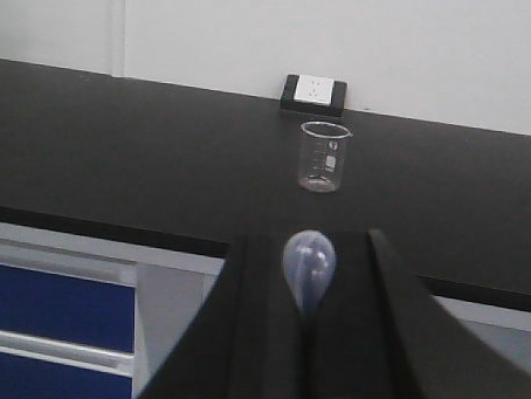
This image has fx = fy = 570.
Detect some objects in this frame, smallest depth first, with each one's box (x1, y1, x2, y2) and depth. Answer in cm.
- clear glass beaker: [298, 122, 352, 193]; 87.7 cm
- black and white power outlet: [281, 75, 347, 117]; 136.9 cm

